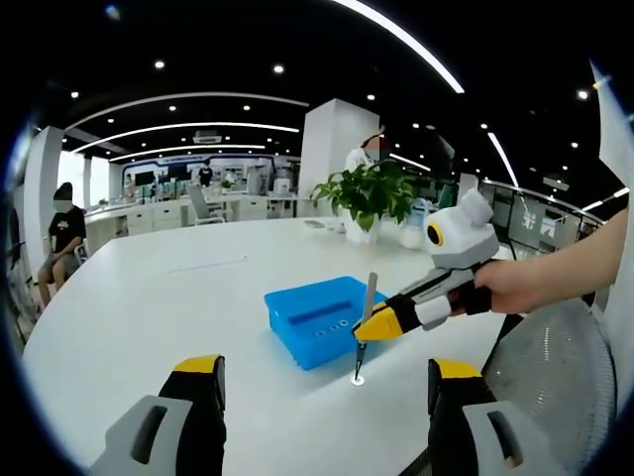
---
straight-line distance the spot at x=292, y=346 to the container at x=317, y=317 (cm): 10.7
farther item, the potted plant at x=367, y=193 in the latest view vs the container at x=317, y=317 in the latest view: potted plant
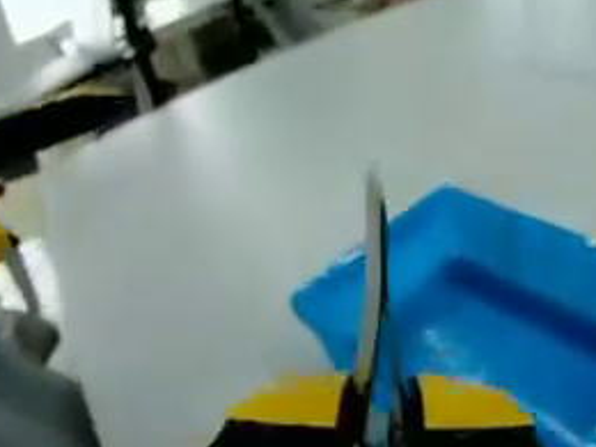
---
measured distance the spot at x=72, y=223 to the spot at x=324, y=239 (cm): 33.1
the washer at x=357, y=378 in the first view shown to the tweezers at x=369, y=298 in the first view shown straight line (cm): 10.9
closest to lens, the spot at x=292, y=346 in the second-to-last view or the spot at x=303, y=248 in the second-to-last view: spot at x=292, y=346 in the second-to-last view
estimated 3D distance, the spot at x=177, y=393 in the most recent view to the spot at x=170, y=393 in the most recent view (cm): 0.5
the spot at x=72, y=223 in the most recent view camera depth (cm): 53.6
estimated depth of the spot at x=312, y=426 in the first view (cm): 16.0
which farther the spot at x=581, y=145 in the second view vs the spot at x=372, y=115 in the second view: spot at x=372, y=115 in the second view
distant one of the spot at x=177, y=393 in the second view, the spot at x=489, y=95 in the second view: spot at x=489, y=95 in the second view
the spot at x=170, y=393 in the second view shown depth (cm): 29.2
